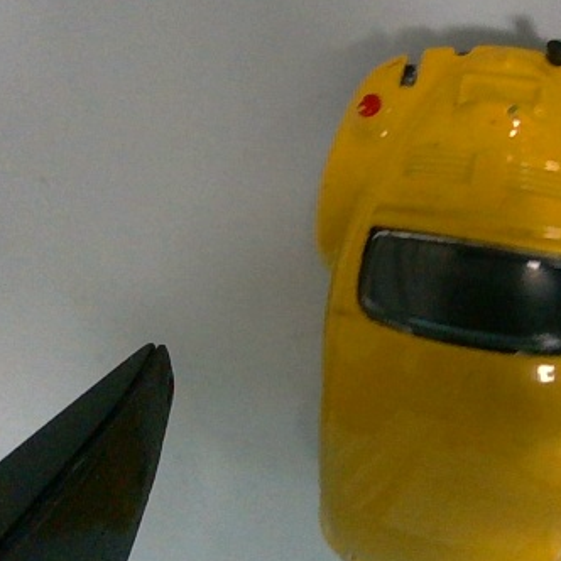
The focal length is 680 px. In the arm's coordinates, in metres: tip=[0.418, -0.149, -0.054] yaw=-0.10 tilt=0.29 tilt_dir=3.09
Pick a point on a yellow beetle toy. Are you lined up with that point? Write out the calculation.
Yellow beetle toy: pixel (482, 333)
Where the gripper would land: (430, 349)
Gap right in the picture: about 0.009 m
Gap up in the picture: about 0.019 m
Picture right, in the arm's axes = (cos(yaw), sin(yaw)) = (cos(-0.10), sin(-0.10)) = (0.995, -0.100)
Picture up, in the arm's axes = (-sin(yaw), cos(yaw)) = (0.100, 0.995)
Move = gap right * picture right + gap up * picture up = 0.009 * (0.995, -0.100) + 0.019 * (0.100, 0.995) = (0.011, 0.018) m
New position = tip + move = (0.418, -0.149) + (0.011, 0.018) = (0.429, -0.131) m
Distance to move = sqrt(0.011^2 + 0.018^2) = 0.021 m
Lined up (within 0.02 m)? 0.021 >= 0.02, so no
